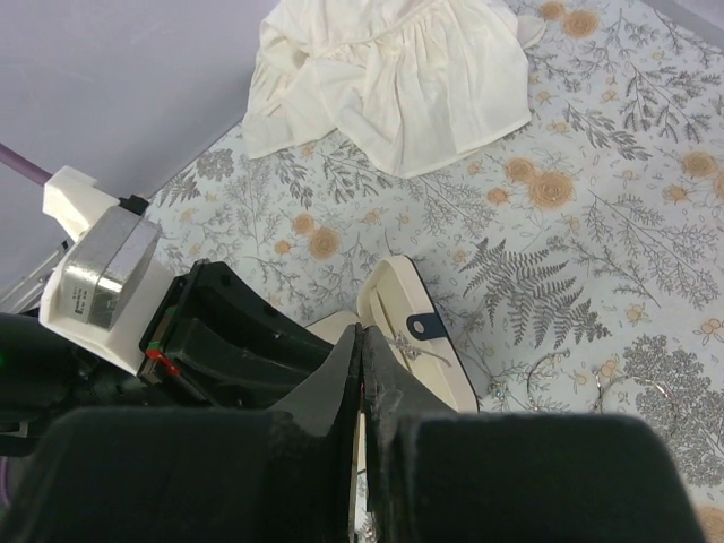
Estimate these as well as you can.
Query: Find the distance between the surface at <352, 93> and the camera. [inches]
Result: 21.7 in.
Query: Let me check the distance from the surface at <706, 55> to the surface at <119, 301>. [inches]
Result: 23.7 in.
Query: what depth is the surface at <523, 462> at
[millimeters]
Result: 32 mm.
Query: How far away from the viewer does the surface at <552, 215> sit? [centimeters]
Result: 47.0 cm.
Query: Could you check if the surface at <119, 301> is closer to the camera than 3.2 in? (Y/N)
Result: N.
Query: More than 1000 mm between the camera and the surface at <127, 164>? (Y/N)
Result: N.
